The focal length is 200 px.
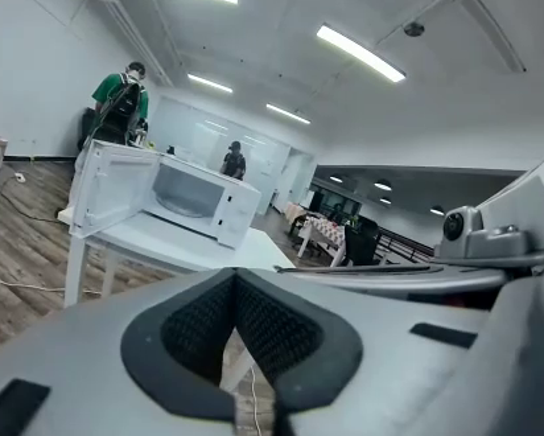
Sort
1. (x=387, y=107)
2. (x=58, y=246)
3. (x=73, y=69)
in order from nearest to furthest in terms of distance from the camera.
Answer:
(x=58, y=246) < (x=73, y=69) < (x=387, y=107)

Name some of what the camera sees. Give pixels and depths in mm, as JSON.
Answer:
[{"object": "distant microwave", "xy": [196, 196], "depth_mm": 948}]

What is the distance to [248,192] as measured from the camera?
74.8cm

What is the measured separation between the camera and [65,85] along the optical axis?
156.9 centimetres

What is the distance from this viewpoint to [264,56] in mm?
3612

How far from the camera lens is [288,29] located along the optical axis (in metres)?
2.561

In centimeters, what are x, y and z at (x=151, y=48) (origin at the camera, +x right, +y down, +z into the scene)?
(-261.0, -372.9, 286.5)

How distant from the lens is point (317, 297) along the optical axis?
0.278 feet

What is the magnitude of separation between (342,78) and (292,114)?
1.522 metres

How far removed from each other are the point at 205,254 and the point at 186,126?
5.373m

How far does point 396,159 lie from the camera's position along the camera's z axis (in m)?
3.482

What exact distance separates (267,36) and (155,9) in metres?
2.351

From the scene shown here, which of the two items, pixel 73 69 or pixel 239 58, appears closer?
pixel 73 69

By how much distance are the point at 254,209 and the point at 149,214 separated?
423 millimetres

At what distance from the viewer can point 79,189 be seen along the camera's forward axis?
0.317 metres

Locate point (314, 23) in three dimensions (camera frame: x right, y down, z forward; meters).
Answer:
(0.850, -2.986, 2.248)

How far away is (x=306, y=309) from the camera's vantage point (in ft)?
0.259

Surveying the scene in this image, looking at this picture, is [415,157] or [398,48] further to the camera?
[415,157]
